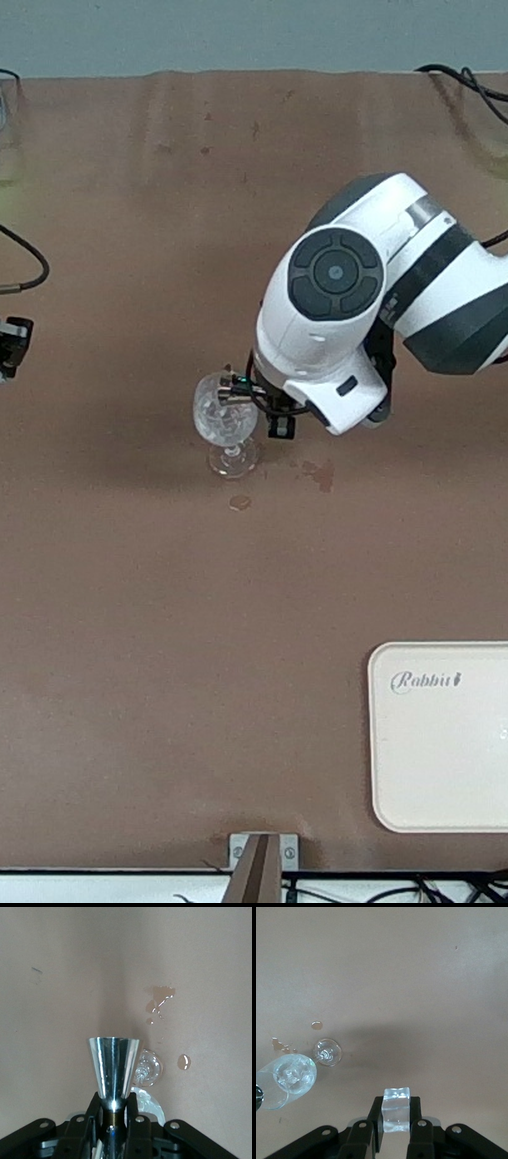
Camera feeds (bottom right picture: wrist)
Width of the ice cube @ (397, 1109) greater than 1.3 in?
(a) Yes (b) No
b

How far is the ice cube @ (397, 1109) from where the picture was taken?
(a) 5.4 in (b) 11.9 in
a

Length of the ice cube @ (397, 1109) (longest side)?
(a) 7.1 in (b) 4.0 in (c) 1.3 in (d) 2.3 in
c

